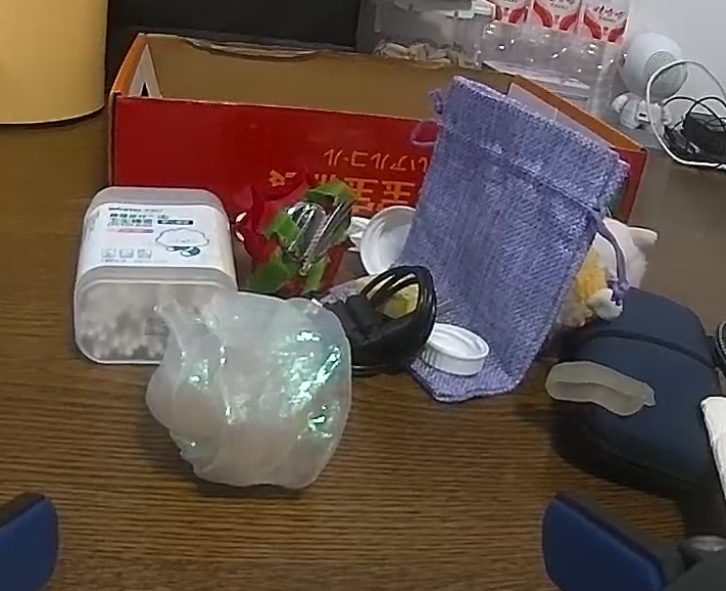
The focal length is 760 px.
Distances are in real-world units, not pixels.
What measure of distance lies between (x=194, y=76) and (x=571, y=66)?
0.437 metres

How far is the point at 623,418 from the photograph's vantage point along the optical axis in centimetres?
26.5

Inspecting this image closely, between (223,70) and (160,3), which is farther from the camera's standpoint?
(160,3)

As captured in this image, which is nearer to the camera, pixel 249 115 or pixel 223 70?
pixel 249 115

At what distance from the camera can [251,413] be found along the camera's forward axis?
0.210 meters

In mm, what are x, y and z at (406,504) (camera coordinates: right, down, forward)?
(15, 69, 247)

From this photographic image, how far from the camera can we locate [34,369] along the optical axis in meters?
0.277

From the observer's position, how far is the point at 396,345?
305mm

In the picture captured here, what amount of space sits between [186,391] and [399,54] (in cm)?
56.7

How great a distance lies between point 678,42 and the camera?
87.2 centimetres

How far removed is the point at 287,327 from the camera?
0.232m

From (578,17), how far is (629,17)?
0.359ft

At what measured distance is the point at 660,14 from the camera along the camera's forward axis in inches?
33.54

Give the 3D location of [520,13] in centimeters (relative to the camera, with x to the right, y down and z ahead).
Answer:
(17.4, -30.4, 77.8)

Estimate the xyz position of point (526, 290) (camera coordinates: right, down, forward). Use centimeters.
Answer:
(6.8, -0.2, 31.5)

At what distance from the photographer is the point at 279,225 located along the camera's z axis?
34.0 cm

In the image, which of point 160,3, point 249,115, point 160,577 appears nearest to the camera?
point 160,577

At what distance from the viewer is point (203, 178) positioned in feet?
1.358

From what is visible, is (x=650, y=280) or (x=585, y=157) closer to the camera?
(x=585, y=157)

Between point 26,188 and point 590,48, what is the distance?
0.632 metres

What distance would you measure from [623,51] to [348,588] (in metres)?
0.788

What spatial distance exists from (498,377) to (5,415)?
0.197 metres

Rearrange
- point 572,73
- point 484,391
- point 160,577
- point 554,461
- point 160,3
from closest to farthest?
point 160,577 → point 554,461 → point 484,391 → point 160,3 → point 572,73
